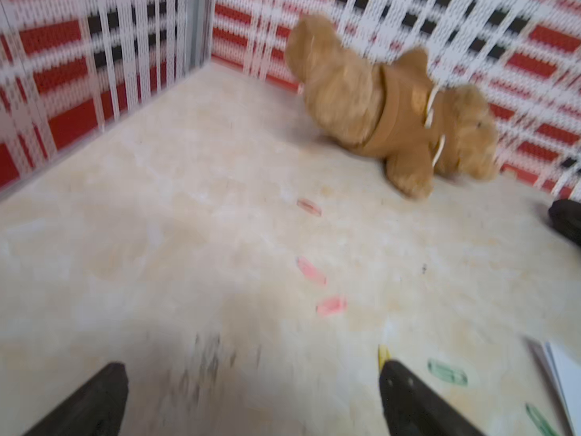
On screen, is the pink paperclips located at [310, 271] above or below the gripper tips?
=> above
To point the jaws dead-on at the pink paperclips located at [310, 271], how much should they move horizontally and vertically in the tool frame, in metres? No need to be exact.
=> right by 0.05 m, down by 0.05 m
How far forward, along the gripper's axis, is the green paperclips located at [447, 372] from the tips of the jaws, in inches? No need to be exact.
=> around 3 in
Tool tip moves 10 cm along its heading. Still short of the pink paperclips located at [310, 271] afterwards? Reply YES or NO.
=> YES
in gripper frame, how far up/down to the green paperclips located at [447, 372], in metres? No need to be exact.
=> down by 0.09 m
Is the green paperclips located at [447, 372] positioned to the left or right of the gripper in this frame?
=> right
